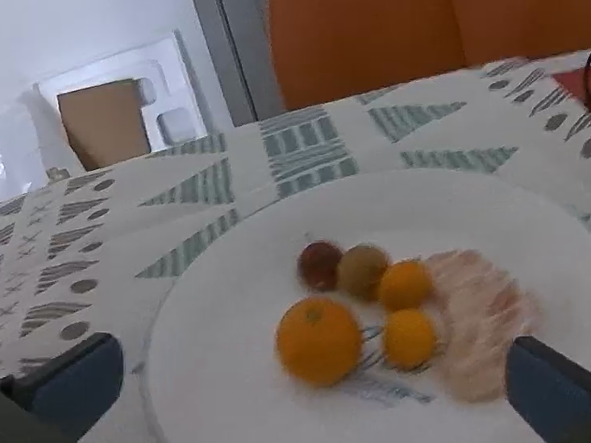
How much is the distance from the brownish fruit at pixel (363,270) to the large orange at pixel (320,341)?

5.1 cm

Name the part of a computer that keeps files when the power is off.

The storage drive

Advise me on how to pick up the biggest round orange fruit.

Grip it gently around its sides so that it doesn't get squashed or knock the smaller fruits away.

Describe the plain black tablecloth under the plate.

It's not plain black; it's white with a pattern.

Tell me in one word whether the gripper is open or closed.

Open

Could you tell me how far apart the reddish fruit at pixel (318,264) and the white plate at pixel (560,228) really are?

12.3 cm

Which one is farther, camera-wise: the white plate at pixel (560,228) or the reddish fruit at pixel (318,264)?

the reddish fruit

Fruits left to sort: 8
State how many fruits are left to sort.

8 fruits

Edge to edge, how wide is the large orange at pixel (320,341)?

3.9 cm

